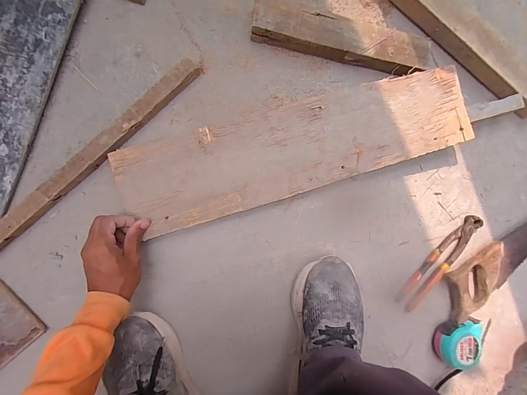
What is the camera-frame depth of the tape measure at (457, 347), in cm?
49.5
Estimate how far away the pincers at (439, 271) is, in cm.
49.8
